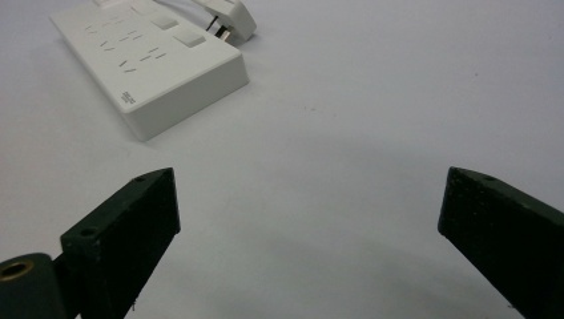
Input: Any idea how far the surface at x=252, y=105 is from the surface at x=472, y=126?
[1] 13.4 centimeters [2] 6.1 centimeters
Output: [1] 13.4 centimeters
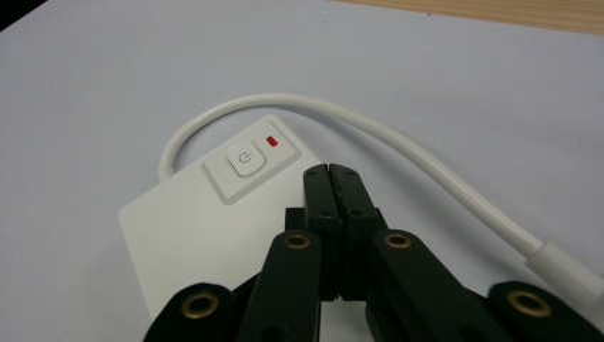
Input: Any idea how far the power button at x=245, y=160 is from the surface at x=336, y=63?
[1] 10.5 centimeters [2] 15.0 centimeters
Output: [1] 10.5 centimeters
